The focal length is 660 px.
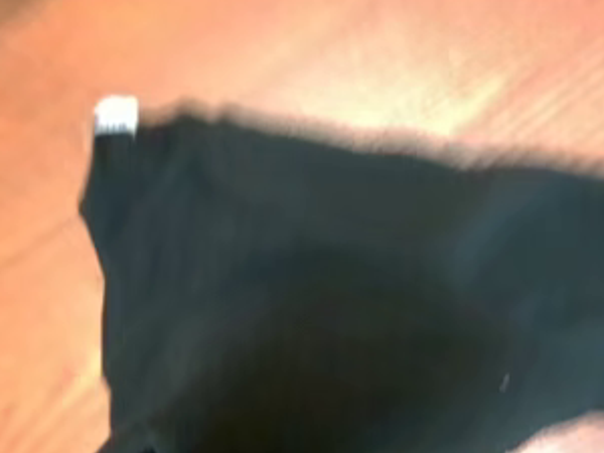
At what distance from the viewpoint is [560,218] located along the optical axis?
1.306 ft

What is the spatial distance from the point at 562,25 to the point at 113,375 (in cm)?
35.4

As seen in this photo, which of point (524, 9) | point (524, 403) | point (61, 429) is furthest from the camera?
point (524, 9)

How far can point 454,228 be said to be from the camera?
0.392 meters

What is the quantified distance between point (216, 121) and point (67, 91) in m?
0.113

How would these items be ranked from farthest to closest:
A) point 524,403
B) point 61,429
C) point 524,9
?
point 524,9 → point 61,429 → point 524,403

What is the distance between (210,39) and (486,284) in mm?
239

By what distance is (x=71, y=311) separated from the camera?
0.416m

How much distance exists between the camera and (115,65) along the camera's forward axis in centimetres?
45.0

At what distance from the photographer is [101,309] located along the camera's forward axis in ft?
1.362

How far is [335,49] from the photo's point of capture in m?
0.444

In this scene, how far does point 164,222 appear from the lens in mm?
395

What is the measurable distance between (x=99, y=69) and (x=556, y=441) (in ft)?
1.220

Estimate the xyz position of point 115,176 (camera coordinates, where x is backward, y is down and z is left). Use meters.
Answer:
(-0.424, -0.034, 0.124)

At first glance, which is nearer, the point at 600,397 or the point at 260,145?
the point at 600,397

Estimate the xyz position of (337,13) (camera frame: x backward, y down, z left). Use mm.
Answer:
(-449, -141, -21)

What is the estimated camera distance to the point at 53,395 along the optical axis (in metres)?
0.404

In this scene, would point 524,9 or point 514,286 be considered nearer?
point 514,286

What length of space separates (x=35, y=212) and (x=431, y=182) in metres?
0.260

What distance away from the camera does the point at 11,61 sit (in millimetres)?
456

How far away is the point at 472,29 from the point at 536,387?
8.78 inches

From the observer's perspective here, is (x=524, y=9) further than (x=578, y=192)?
Yes

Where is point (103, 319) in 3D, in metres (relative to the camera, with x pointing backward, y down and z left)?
(-0.410, 0.060, 0.129)
